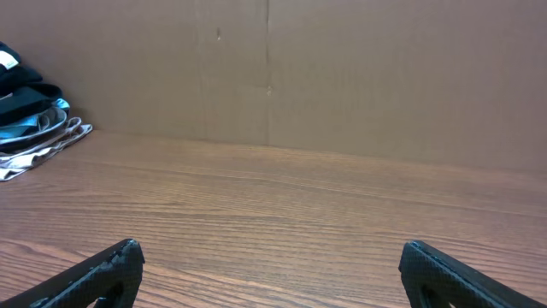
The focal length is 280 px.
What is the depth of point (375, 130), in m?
0.591
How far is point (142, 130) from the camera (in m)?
0.695
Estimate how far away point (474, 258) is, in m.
0.348
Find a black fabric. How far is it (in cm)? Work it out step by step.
Position in the image: (27, 103)
Edges: (19, 88), (29, 116)
Apparent span = √((29 - 19)² + (116 - 88)²) = 30 px
True span ≈ 6.0 cm
Depth = focal length · true span / apparent span = 280 · 6.0 / 30 = 56.0 cm
